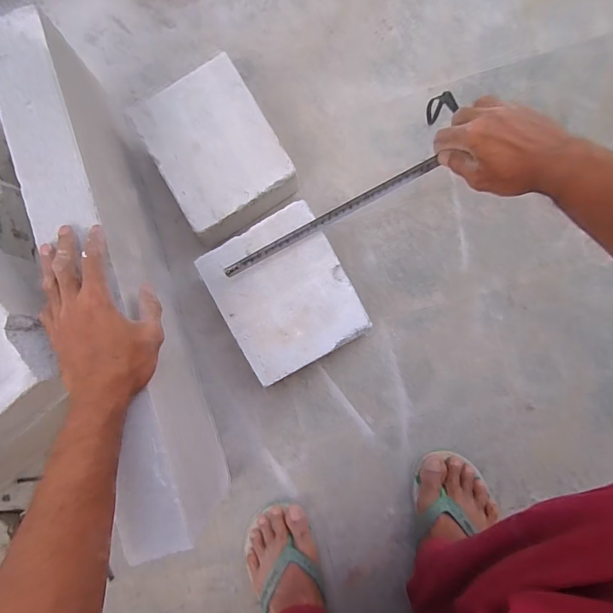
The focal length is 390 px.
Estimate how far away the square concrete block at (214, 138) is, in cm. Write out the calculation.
Edges: (176, 80), (258, 220)
Physical size: about 23.1 cm
Size in pixels = sqrt((258 - 176)^2 + (220 - 80)^2) = 162 px
Distance from the camera = focal length * physical size / size in pixels = 390 * 23.1 / 162 = 55.6 cm
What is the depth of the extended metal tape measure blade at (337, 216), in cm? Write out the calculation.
Edges: (225, 274), (438, 160)
Physical size: about 30.4 cm
Size in pixels = sqrt((438 - 225)^2 + (274 - 160)^2) = 242 px
Distance from the camera = focal length * physical size / size in pixels = 390 * 30.4 / 242 = 49.0 cm
